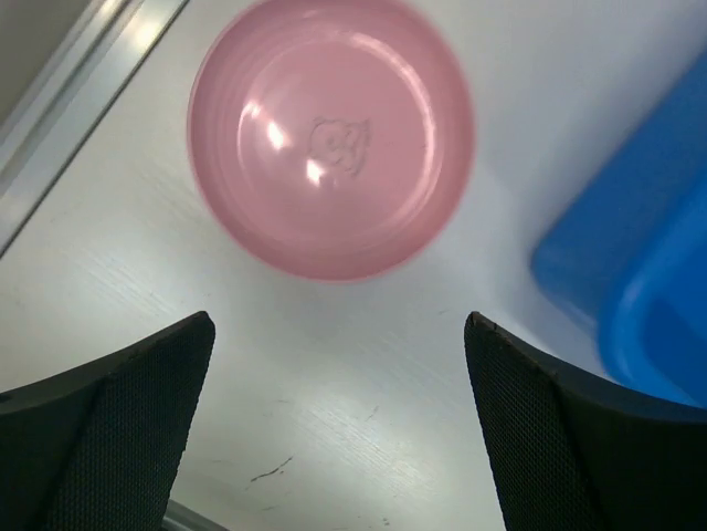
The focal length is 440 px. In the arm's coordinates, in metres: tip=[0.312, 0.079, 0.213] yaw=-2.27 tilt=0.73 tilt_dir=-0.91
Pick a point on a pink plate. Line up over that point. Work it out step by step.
Pink plate: pixel (333, 127)
Spot straight below the gripper: (300, 248)
Error right in the picture ~ 0.025 m
Error up in the picture ~ 0.092 m
Picture right, in the arm's axes = (cos(yaw), sin(yaw)) = (cos(-2.27), sin(-2.27)) = (-0.644, -0.765)
Picture up, in the arm's axes = (-sin(yaw), cos(yaw)) = (0.765, -0.644)
Move = error right * picture right + error up * picture up = 0.025 * (-0.644, -0.765) + 0.092 * (0.765, -0.644) = (0.054, -0.078) m
Target = tip + move = (0.312, 0.079) + (0.054, -0.078) = (0.366, 0.001) m
Length of the move = sqrt(0.054**2 + (-0.078)**2) = 0.095 m
Already lined up (within 0.02 m)? 0.095 >= 0.02, so no
